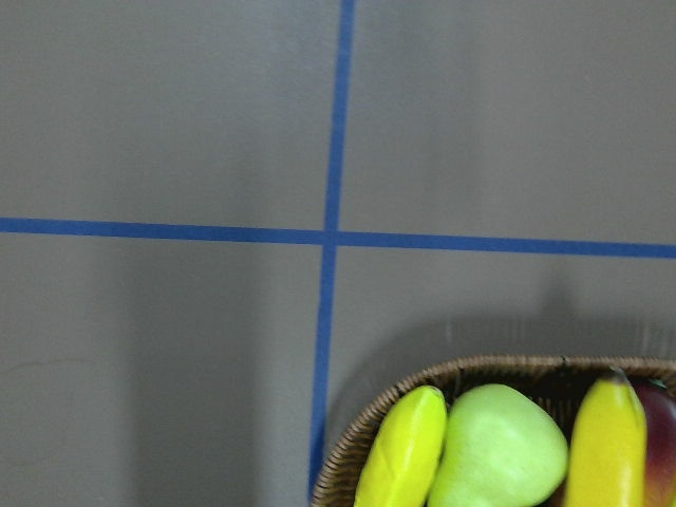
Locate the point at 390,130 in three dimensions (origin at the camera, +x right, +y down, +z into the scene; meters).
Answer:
(0.036, -0.085, 0.342)

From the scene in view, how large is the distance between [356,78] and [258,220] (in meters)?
0.121

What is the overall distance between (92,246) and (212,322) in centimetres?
9.8

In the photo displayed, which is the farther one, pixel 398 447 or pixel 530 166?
pixel 530 166

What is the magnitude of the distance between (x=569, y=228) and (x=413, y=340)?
136 mm

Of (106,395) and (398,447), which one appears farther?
(106,395)

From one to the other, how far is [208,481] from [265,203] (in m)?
0.196

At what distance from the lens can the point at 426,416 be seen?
28.1 cm

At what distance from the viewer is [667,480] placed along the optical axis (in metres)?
0.278

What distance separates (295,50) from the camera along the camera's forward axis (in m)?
0.340

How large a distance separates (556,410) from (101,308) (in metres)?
0.318

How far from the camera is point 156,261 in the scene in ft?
1.103

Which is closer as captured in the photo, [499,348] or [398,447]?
[398,447]

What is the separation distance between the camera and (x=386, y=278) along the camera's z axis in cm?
34.1

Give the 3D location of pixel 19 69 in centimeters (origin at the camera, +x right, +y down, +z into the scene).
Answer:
(-22.0, -12.6, 33.5)

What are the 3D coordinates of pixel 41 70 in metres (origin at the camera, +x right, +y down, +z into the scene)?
(-0.205, -0.125, 0.335)

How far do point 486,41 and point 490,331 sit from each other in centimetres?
20.4

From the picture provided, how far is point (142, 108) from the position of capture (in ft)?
1.105

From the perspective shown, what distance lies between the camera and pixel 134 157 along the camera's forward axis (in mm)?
336

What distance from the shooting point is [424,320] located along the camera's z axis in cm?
34.1

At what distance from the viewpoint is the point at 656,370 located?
0.304 metres
